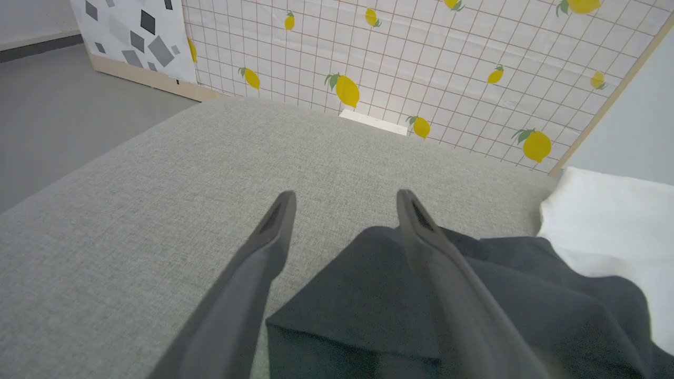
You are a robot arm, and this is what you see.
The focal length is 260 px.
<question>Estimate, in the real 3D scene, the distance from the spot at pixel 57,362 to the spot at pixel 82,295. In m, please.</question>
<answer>0.036 m</answer>
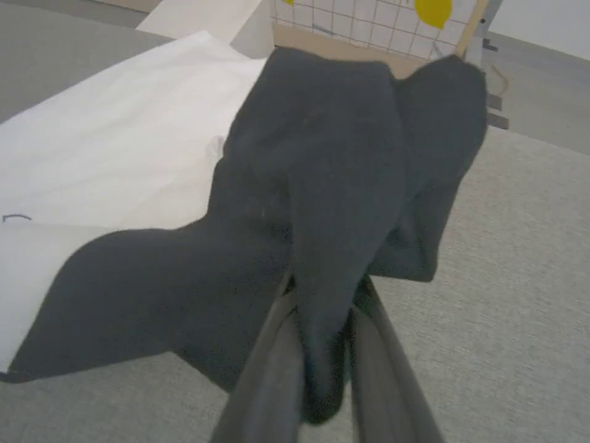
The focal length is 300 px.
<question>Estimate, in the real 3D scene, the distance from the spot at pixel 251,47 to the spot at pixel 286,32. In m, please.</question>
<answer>0.129 m</answer>
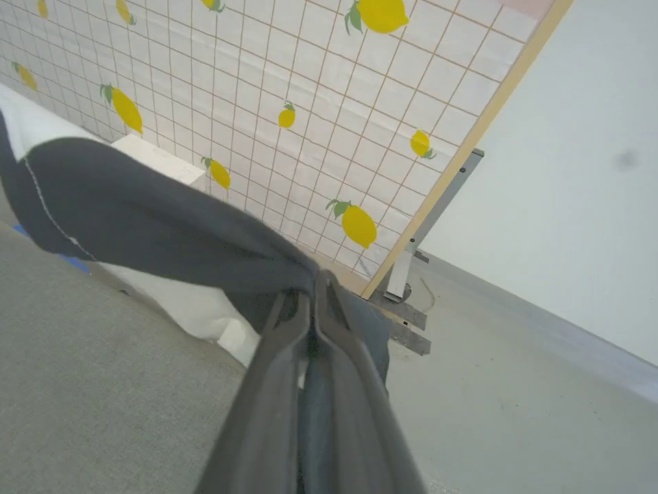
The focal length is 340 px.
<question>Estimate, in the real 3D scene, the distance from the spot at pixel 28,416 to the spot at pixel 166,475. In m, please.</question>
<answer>0.108 m</answer>
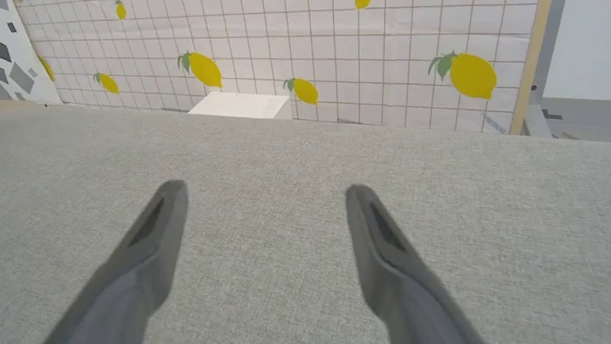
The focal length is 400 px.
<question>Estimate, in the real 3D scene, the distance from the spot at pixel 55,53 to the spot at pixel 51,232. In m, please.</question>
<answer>1.076 m</answer>
